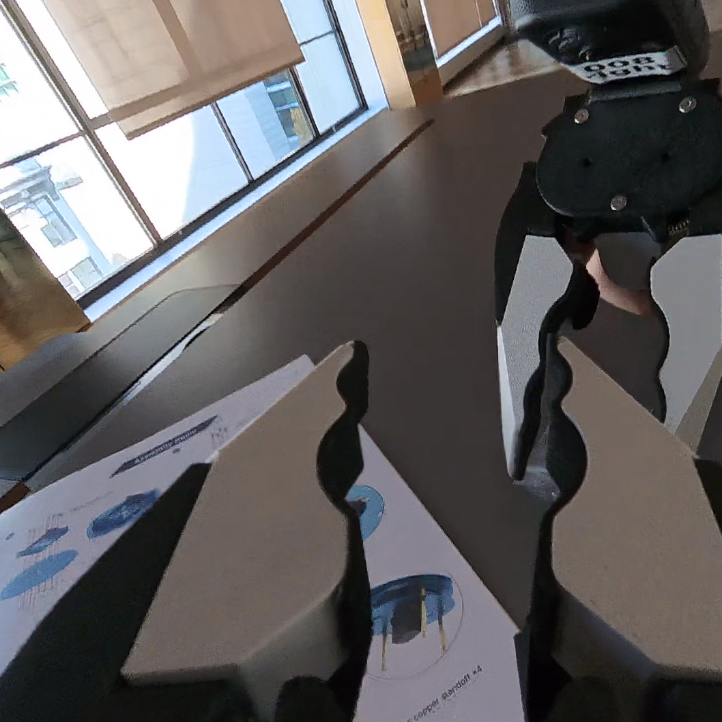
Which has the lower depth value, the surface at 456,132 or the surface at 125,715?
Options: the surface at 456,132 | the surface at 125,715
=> the surface at 125,715
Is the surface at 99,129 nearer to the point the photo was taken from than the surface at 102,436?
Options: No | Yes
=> No
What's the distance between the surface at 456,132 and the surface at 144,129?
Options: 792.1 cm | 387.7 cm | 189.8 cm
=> 387.7 cm
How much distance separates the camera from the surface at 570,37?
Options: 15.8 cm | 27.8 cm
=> 15.8 cm
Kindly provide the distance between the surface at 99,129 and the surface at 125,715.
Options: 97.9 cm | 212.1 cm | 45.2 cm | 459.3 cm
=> 459.3 cm
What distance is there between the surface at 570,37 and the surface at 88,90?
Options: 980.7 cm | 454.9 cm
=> 454.9 cm
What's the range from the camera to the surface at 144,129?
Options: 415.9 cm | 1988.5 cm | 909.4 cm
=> 415.9 cm
